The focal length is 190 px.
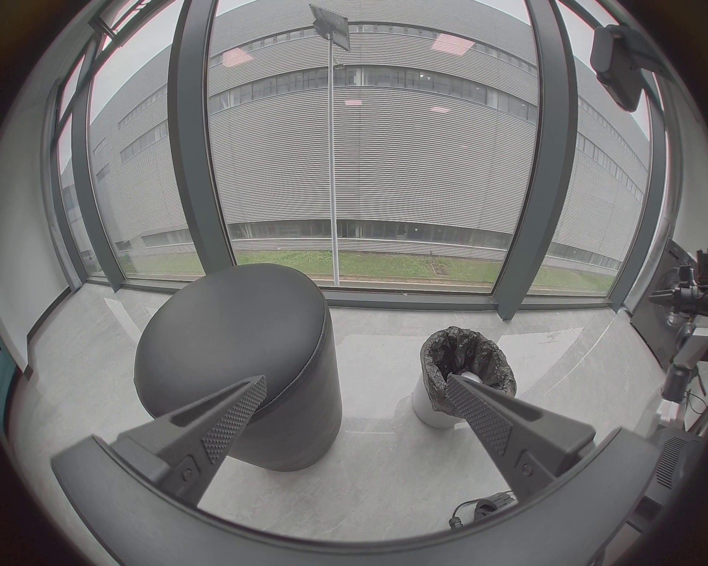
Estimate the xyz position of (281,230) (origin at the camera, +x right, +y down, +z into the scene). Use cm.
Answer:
(-32.0, -23.4, 79.8)

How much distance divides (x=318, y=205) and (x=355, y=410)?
2.458ft

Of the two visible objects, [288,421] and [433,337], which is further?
[433,337]

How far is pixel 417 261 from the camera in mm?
845

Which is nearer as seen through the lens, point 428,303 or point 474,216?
point 474,216

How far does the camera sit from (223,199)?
0.721 metres

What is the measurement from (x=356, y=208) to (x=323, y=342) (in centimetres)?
62.4

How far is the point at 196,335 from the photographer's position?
0.197 meters

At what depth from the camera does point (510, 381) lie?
1.093ft

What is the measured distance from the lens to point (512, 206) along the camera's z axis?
65.8 cm

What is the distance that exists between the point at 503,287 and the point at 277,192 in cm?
115.3

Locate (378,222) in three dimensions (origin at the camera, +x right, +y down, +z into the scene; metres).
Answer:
(0.099, -0.251, 0.756)

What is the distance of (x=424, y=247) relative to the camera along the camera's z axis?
0.804m

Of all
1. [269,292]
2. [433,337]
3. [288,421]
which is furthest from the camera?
[433,337]

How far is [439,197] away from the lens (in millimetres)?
678

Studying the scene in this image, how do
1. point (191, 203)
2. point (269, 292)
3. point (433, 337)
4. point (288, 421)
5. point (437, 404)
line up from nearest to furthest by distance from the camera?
point (288, 421)
point (269, 292)
point (437, 404)
point (433, 337)
point (191, 203)

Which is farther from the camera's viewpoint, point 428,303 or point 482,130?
point 428,303

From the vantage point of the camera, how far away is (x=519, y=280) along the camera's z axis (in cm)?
70.9

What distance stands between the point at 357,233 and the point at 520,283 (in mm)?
783

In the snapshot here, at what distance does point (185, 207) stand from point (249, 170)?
0.308m

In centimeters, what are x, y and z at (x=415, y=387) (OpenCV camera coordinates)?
(20.6, 35.2, 58.5)

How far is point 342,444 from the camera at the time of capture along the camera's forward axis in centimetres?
43.8

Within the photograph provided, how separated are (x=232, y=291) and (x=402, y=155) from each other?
2.264 ft
